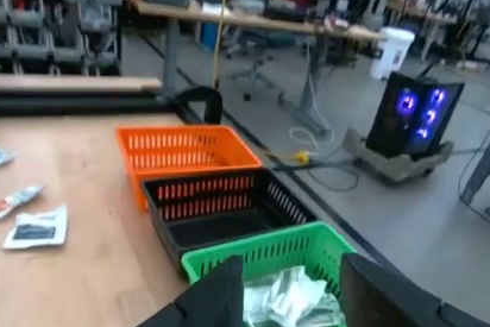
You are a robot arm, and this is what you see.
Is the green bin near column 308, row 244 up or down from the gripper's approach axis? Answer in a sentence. Go down.
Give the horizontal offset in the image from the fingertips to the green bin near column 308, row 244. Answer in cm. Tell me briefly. About 4.2 cm right, I think.
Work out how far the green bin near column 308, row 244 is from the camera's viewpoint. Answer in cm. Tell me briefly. Roughly 37.5 cm from the viewpoint.
